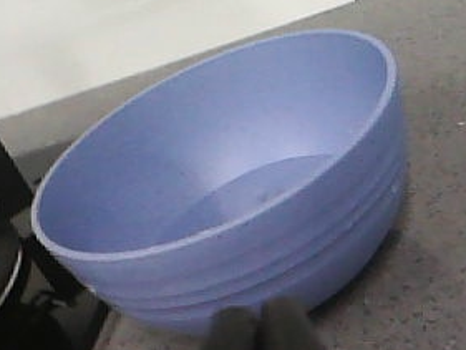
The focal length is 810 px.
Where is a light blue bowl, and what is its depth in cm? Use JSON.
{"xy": [241, 179], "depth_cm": 38.3}
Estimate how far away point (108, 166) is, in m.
0.357
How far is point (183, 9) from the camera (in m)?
0.606
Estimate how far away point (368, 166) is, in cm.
26.2
